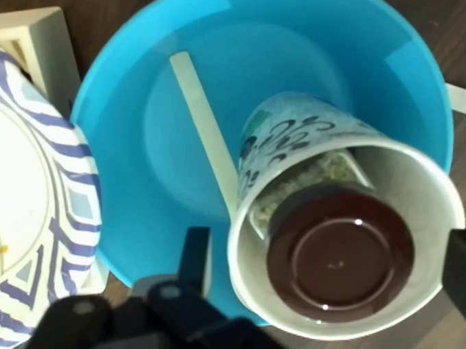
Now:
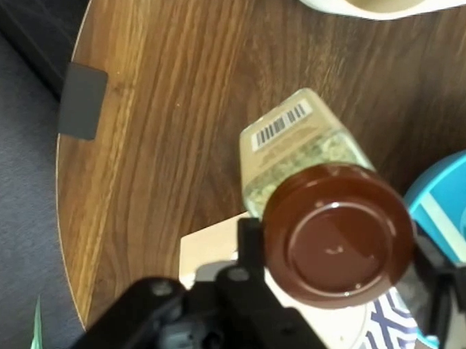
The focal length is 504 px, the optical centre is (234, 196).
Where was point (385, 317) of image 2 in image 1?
[66, 226]
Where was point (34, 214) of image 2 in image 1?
out of view
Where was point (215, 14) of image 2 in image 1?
out of view
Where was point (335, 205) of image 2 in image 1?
moved
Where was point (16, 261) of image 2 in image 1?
out of view
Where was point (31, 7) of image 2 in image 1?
out of view
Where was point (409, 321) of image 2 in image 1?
[87, 235]
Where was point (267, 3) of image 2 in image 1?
out of view
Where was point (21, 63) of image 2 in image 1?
out of view
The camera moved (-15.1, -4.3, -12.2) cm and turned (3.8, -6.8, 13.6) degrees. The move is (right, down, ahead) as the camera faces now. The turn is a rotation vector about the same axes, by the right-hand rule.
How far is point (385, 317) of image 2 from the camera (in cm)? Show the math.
Match in image 1: (66, 226)
Lens distortion: small
Without the rotation = (66, 226) rotated by (-3.8, 6.8, -13.6) degrees = (144, 289)
Shift in x = 144 − 385 = -241 px
Pixels from centre = 144 − 234 = -90 px
Depth = (focal length × move right − pixels from centre × move ahead) ÷ shift = (504 × (-15.1) − (-90) × (-12.2)) ÷ (-241) = (-7610.4 − 1098) ÷ (-241) = -8708.4 ÷ (-241) = 36.1 cm
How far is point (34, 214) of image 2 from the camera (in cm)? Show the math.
Match in image 1: out of view, so can't triangulate
Estimated depth ≈ 104.4 cm
